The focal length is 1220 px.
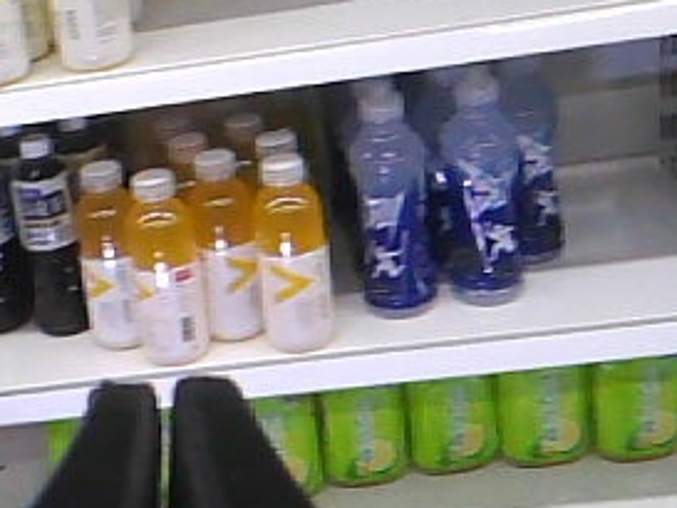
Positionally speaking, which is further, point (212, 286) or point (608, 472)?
point (608, 472)

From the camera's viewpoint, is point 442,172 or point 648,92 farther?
point 648,92

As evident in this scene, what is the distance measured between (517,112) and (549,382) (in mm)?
309

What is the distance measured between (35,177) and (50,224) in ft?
0.164

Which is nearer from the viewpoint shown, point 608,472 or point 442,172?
point 442,172

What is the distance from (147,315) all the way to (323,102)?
0.302 m

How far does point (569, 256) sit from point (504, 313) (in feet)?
0.405

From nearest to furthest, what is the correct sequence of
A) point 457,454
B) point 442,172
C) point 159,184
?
point 159,184 < point 442,172 < point 457,454

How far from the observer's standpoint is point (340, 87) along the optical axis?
4.112 feet

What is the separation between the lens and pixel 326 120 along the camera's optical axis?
1280 mm

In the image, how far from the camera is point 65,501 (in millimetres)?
92

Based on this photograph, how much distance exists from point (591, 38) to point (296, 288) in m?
0.339

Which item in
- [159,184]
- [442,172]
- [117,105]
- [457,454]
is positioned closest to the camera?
[117,105]

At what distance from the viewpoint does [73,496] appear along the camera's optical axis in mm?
93

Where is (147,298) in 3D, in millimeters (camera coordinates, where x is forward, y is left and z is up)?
(1147, 179, -43)

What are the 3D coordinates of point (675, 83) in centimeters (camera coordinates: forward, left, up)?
(140.6, -36.4, 18.9)

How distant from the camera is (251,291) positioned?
3.835 ft

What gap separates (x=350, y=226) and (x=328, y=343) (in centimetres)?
13.5

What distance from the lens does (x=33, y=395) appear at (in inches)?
45.91

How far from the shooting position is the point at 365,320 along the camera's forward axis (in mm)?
1219

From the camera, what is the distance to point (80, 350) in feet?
3.987

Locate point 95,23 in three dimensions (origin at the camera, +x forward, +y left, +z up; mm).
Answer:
(1033, 208, 199)

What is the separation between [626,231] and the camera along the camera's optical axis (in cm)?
133.6
